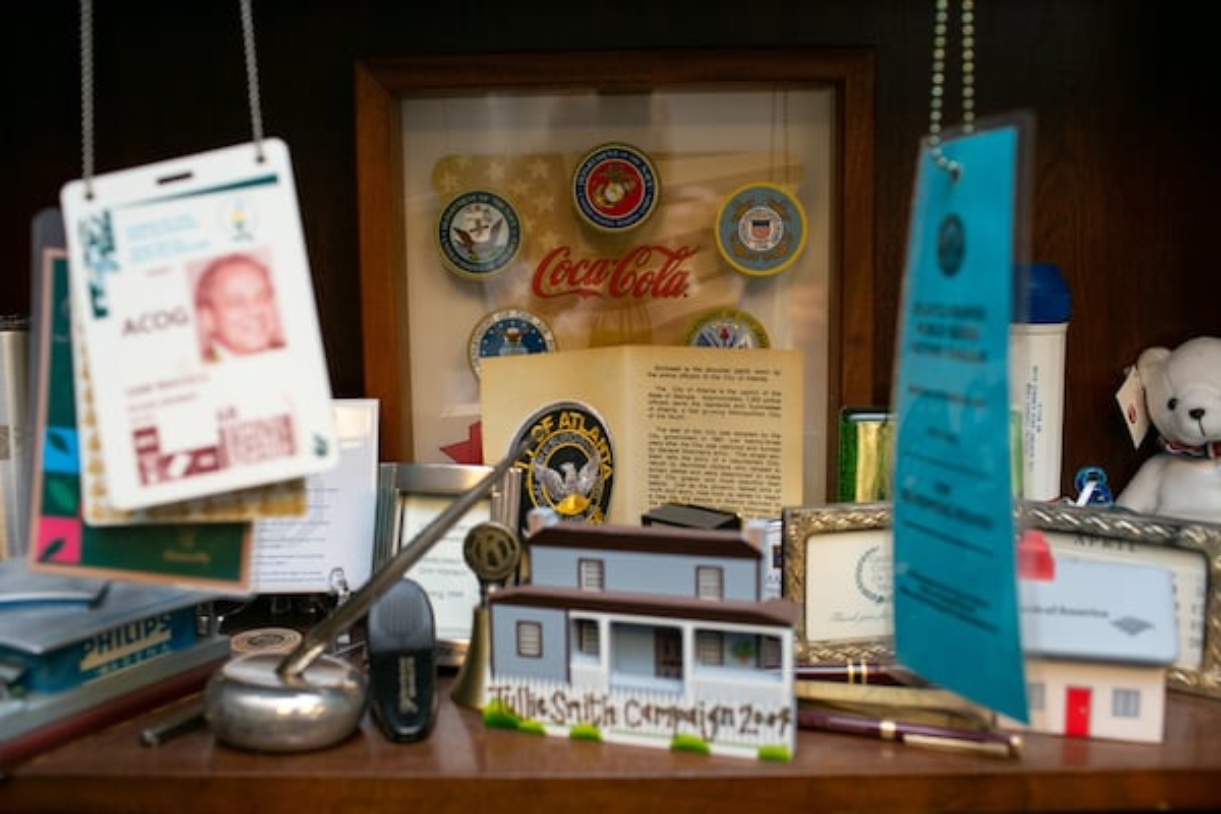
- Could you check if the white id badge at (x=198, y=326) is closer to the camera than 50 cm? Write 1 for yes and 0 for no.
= 0
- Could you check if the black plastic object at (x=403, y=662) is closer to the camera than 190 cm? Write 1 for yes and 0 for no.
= 1
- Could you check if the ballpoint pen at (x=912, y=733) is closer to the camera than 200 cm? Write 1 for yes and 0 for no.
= 1
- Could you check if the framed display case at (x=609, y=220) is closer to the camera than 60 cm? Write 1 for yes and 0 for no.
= 0
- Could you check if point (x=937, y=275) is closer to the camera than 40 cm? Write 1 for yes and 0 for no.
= 0
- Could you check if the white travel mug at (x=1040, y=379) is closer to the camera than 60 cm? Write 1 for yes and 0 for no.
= 0
